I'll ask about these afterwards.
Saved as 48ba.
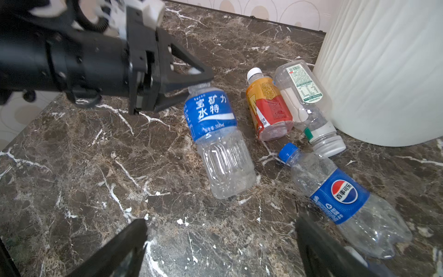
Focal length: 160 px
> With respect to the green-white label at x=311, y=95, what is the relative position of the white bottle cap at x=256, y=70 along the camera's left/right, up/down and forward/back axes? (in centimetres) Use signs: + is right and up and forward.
-7, 6, 6
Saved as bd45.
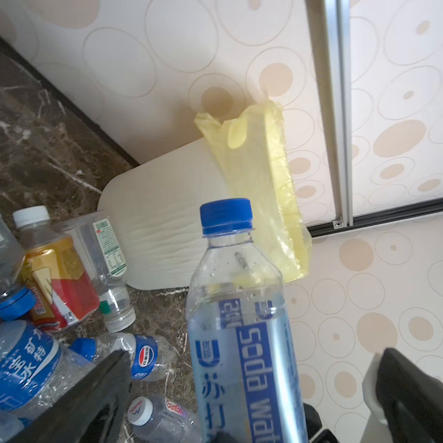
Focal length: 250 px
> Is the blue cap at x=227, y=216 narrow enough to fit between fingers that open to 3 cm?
yep
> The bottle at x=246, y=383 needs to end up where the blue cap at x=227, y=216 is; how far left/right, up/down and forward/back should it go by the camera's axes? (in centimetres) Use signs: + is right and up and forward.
-1, 8, 2
